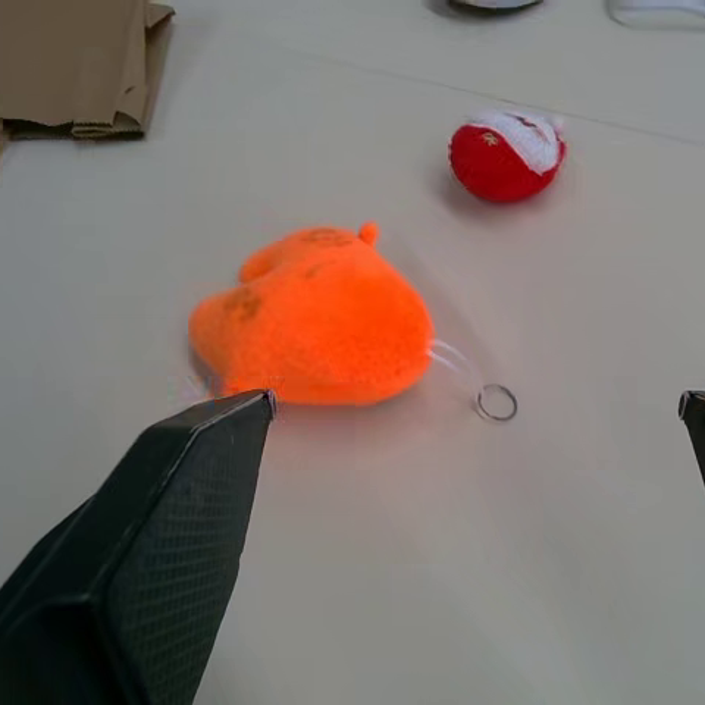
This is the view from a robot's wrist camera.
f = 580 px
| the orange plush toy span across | 8.3 centimetres |
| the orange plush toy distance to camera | 21.0 centimetres |
